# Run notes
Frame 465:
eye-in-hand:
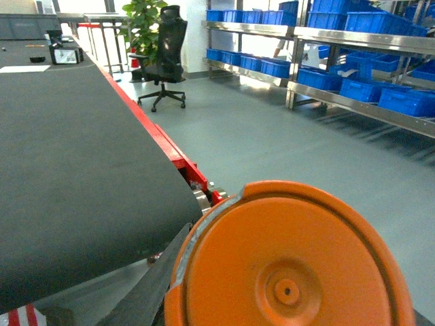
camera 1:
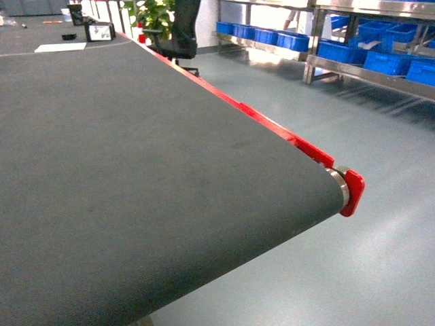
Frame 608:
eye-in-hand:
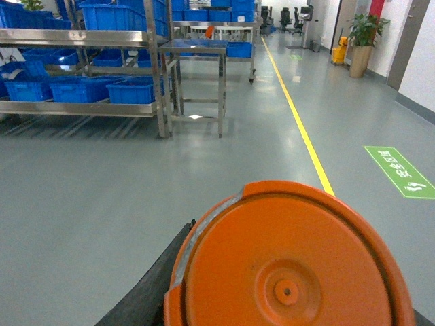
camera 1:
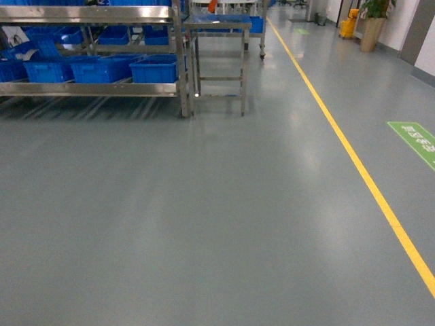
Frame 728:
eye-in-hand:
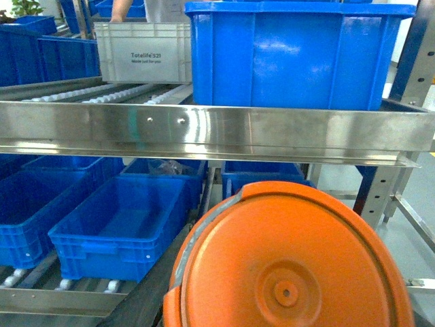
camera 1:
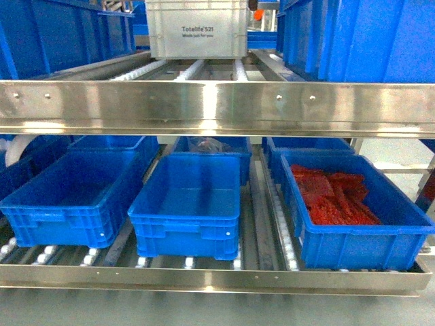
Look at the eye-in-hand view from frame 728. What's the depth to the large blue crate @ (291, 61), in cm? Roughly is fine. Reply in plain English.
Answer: The large blue crate @ (291, 61) appears at a camera distance of 44 centimeters.
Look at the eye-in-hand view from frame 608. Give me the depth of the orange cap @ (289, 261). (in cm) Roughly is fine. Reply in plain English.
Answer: The orange cap @ (289, 261) is at a depth of 7 centimeters.
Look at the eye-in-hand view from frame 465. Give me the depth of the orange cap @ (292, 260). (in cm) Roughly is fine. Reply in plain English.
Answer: Seen from the camera, the orange cap @ (292, 260) lies at a depth of 7 centimeters.
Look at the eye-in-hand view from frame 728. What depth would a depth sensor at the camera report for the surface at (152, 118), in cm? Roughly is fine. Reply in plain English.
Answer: The z-distance from the camera to the surface at (152, 118) is 47 centimeters.
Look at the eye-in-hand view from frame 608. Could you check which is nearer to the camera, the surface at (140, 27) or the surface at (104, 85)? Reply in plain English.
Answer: Between the surface at (140, 27) and the surface at (104, 85), the one more in the foreground is the surface at (140, 27).
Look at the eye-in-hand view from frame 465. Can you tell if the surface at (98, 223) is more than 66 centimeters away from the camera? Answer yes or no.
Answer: No
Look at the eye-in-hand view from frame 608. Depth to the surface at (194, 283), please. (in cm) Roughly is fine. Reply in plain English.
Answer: The camera is separated from the surface at (194, 283) by 7 centimeters.
